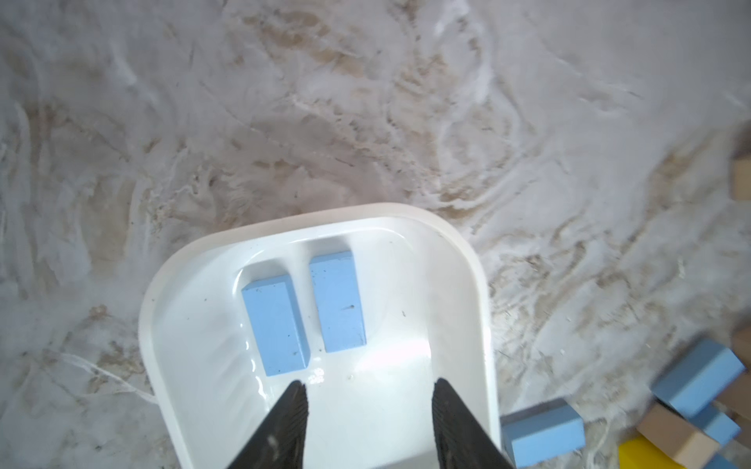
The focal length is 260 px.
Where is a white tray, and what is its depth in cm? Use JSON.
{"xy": [421, 277], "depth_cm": 18.9}
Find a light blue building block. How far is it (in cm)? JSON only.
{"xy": [548, 434], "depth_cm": 21.1}
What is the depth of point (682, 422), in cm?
21.2
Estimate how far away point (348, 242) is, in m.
0.180
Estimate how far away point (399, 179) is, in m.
0.178
